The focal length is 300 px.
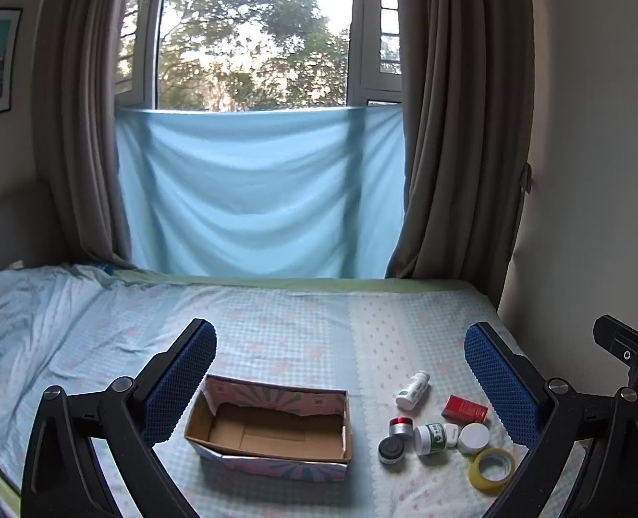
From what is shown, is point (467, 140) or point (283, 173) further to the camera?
point (283, 173)

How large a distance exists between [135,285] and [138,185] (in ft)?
1.562

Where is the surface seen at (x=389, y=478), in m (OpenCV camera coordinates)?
(0.128, 0.441, 0.455)

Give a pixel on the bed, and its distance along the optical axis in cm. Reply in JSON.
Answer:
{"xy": [293, 328], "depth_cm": 85.6}

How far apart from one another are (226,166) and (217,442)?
3.183 ft

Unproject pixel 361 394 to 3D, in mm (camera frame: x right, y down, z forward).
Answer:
(98, 327, 653)

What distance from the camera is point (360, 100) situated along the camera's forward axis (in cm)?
99.3

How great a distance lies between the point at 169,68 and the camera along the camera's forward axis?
0.947m

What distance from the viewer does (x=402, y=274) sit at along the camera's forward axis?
110.8cm

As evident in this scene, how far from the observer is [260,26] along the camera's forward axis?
2.873ft

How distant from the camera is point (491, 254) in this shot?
1014 millimetres

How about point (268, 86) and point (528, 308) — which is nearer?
point (528, 308)

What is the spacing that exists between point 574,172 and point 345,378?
89.8cm

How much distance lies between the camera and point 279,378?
0.698 metres

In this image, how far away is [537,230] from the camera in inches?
32.53

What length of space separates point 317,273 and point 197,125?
2.698ft

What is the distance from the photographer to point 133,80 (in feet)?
3.034

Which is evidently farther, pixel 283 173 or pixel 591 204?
pixel 283 173
